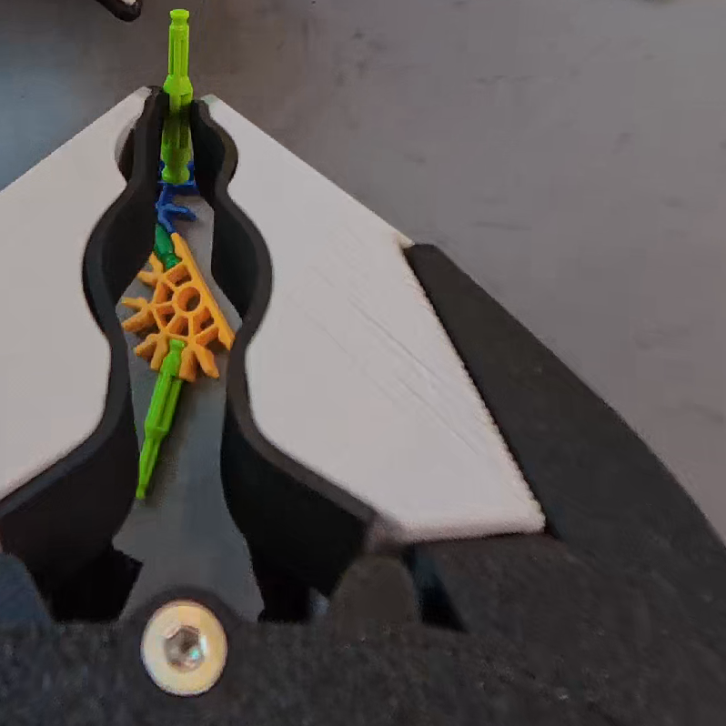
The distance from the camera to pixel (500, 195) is 17.7 centimetres.
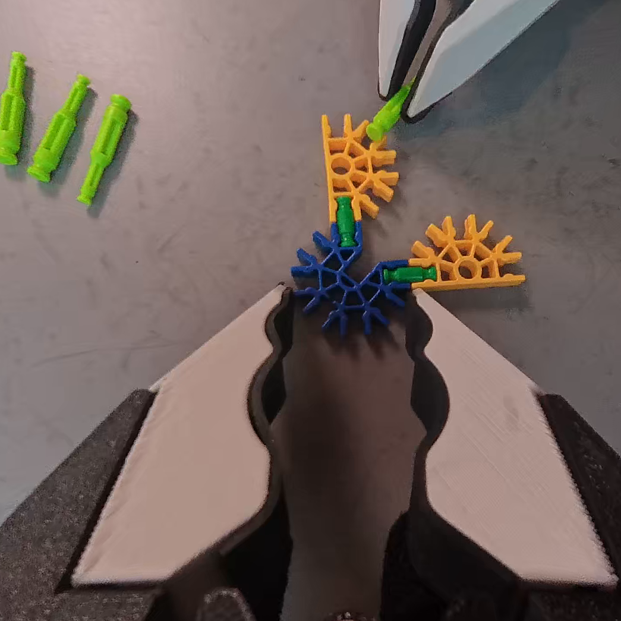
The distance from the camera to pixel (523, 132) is 17.1 centimetres.
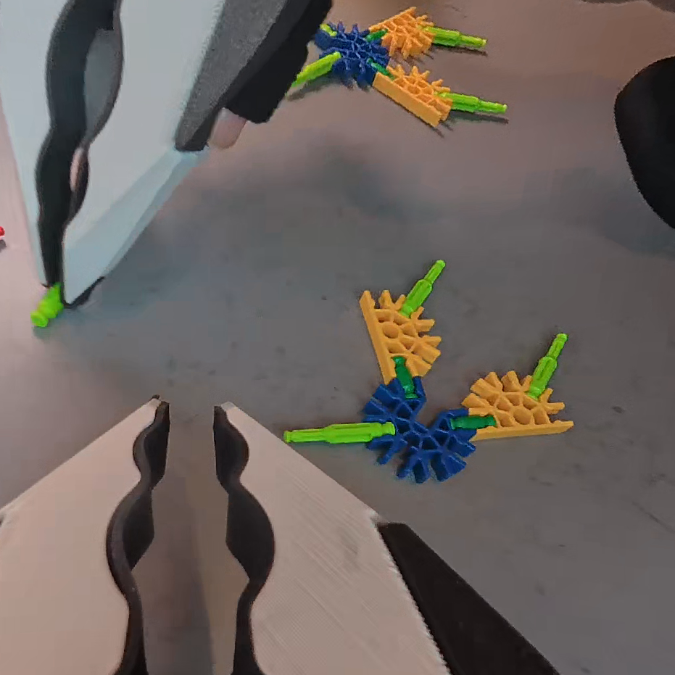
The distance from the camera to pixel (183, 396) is 18.7 centimetres.
